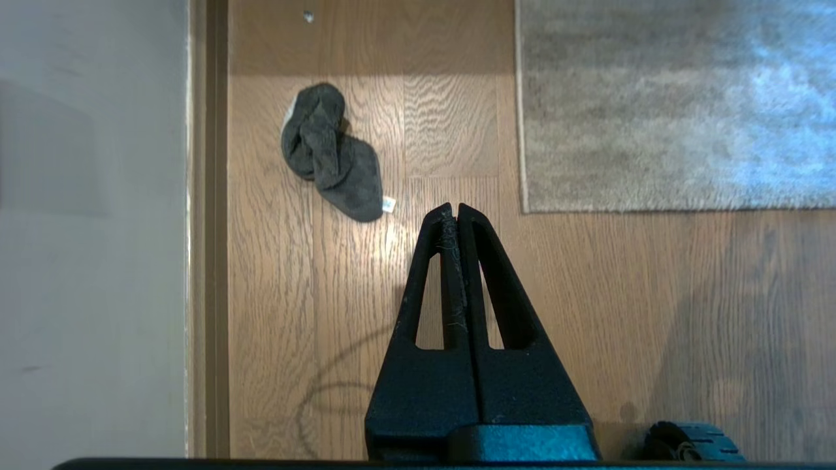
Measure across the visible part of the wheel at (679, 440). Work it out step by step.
Real span ≈ 10.1 cm
Edge pixels: (645, 440), (732, 441)
Span in the image = √((732 - 645)² + (441 - 440)²) = 87 px
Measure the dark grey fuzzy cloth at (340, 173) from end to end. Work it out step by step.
Real span ≈ 17.8 cm
Edge pixels: (296, 98), (368, 221)
Span in the image = √((368 - 296)² + (221 - 98)²) = 143 px
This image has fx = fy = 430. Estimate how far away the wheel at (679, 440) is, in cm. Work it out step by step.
Depth = focal length × real span / span in the image = 430 × 10.1 / 87 = 49.9 cm
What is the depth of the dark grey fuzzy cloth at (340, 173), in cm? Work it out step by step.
Depth = focal length × real span / span in the image = 430 × 17.8 / 143 = 53.5 cm
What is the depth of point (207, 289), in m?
0.530
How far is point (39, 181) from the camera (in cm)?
30.7
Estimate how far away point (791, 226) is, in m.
0.585
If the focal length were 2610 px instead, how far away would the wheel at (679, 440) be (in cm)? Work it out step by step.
Depth = focal length × real span / span in the image = 2610 × 10.1 / 87 = 303.0 cm
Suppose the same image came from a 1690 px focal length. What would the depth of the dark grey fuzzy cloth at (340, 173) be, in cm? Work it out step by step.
Depth = focal length × real span / span in the image = 1690 × 17.8 / 143 = 210.4 cm
